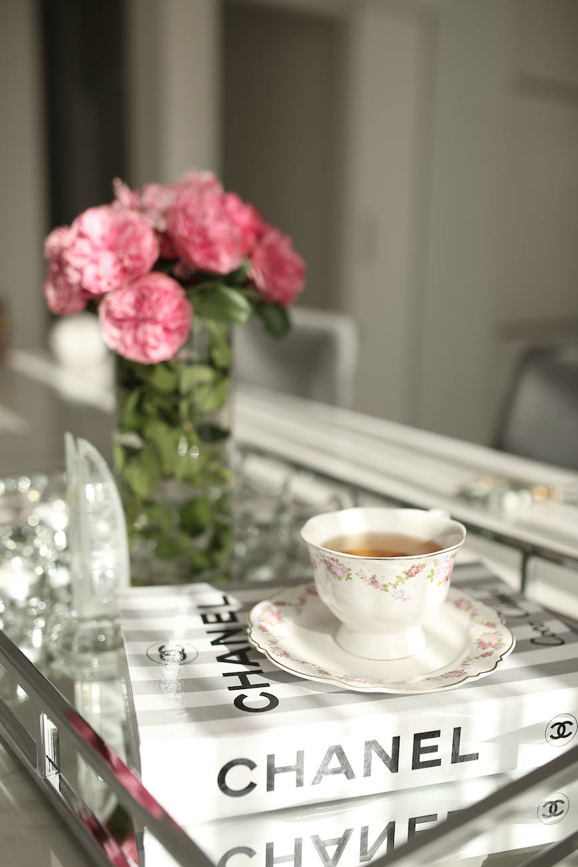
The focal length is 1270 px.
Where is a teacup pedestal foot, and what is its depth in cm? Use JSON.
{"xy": [381, 642], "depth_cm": 73.2}
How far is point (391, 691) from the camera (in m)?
0.679
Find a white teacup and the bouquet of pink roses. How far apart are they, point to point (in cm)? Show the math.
White teacup: pixel (382, 580), depth: about 70.7 cm
Bouquet of pink roses: pixel (173, 349), depth: about 90.7 cm
Offset across the image: about 19.7 cm
Depth offset = 90.7 - 70.7 = 20.0 cm
Total distance = sqrt(offset across the image^2 + depth offset^2) = sqrt(19.7^2 + 20.0^2) = 28.1 cm
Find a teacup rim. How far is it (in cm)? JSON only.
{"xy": [398, 555], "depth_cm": 77.5}
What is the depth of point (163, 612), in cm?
77.8
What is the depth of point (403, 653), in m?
0.732
